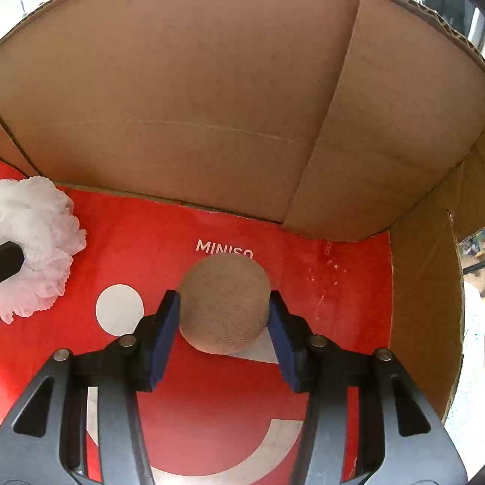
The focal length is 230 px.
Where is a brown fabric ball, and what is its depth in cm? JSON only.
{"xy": [224, 276], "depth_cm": 12.2}
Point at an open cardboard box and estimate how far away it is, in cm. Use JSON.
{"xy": [185, 112], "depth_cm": 8.7}
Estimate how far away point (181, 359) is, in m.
0.117
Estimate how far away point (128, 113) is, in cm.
9.1
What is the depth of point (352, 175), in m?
0.092
